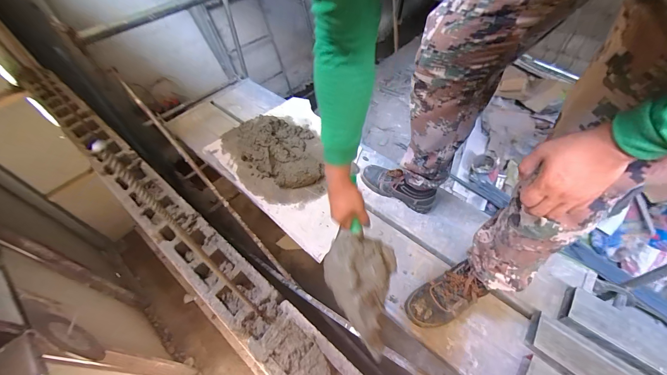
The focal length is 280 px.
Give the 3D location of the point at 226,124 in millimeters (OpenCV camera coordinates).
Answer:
(-472, -280, 1239)

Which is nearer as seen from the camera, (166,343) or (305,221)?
(305,221)

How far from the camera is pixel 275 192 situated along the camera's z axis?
3.288 ft

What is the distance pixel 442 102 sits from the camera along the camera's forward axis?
0.633 m

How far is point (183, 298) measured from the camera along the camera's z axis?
1888 mm

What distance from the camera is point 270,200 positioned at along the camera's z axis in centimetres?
98.6

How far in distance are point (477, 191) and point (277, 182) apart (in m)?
1.681

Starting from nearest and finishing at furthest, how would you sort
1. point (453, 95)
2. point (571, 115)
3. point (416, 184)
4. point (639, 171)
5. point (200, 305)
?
point (639, 171), point (571, 115), point (453, 95), point (416, 184), point (200, 305)

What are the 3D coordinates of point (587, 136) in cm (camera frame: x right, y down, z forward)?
(32.4, -6.4, 35.7)

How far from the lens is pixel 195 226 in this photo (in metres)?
0.863

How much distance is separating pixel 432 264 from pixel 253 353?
0.549 m

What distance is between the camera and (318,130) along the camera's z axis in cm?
118.9

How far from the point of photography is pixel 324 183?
3.335ft

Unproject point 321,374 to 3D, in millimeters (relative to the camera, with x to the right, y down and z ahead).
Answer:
(-27, 429, 642)

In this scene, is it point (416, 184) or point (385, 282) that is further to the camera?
point (416, 184)

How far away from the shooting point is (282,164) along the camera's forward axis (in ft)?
3.369

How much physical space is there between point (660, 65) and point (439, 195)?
669 mm

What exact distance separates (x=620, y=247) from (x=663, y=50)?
2094 mm

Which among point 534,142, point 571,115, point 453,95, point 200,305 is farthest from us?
point 534,142

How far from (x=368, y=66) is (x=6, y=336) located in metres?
1.085

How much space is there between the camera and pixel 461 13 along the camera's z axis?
503mm

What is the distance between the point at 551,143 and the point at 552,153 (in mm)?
16

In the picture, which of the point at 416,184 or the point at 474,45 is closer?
the point at 474,45
